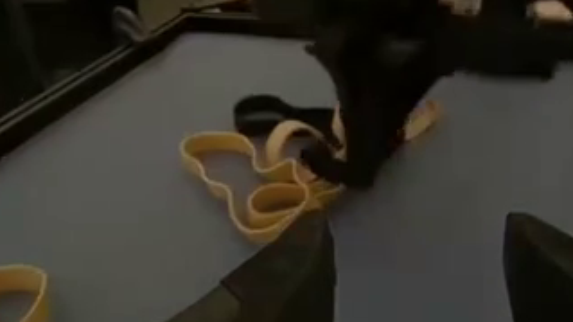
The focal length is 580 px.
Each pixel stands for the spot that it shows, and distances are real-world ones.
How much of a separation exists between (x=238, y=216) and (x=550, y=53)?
8.70 inches

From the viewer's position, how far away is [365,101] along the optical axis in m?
0.311

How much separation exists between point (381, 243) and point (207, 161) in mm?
162

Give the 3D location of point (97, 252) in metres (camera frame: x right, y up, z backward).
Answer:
(-0.114, -0.056, -0.379)

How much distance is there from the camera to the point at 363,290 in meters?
0.322

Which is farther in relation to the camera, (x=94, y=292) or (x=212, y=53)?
(x=212, y=53)

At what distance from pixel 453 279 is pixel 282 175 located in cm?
14.2

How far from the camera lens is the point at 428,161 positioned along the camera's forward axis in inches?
16.55

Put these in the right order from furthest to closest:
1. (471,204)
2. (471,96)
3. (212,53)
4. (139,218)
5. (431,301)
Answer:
(212,53) > (471,96) > (139,218) > (471,204) > (431,301)

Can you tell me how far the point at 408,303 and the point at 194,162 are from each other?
191 mm

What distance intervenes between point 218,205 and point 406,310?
6.12 inches

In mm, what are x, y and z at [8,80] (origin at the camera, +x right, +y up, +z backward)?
(-884, 263, -2004)

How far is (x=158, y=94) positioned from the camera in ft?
1.853

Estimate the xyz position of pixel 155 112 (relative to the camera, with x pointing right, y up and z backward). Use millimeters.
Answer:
(-113, 43, -533)

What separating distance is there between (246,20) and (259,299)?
626 millimetres

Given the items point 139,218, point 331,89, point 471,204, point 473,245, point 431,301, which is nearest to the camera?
point 431,301

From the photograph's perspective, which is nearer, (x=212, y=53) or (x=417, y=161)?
(x=417, y=161)

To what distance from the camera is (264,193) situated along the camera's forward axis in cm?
39.1

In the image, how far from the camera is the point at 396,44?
287 mm

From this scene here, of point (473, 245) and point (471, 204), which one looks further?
point (471, 204)

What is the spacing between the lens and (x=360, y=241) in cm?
35.7

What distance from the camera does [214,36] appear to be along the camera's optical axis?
681mm

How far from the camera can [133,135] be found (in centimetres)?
50.1
